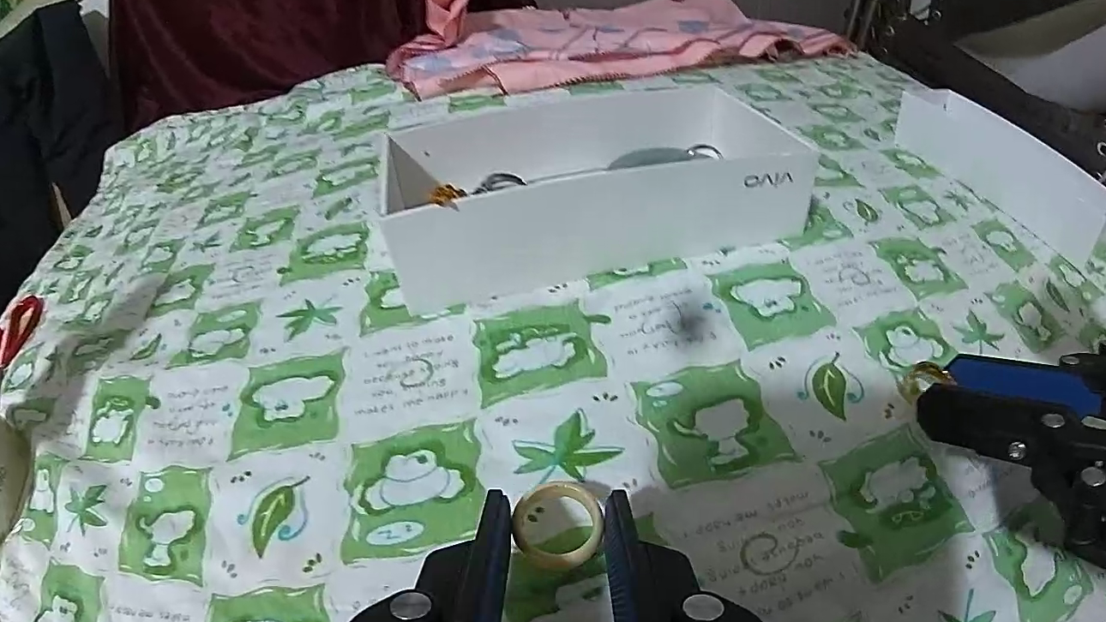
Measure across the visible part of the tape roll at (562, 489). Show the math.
Physical span ~ 2.3 cm
Edge pixels: (558, 481), (558, 571)
Apparent span = 571 - 481 = 90 px
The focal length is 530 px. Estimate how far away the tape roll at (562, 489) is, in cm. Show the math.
Depth = focal length * physical span / apparent span = 530 * 2.3 / 90 = 13.5 cm
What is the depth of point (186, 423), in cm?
16.9
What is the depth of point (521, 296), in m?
0.210
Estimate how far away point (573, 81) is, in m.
0.391
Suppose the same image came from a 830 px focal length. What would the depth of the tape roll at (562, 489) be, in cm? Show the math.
Depth = focal length * physical span / apparent span = 830 * 2.3 / 90 = 21.2 cm
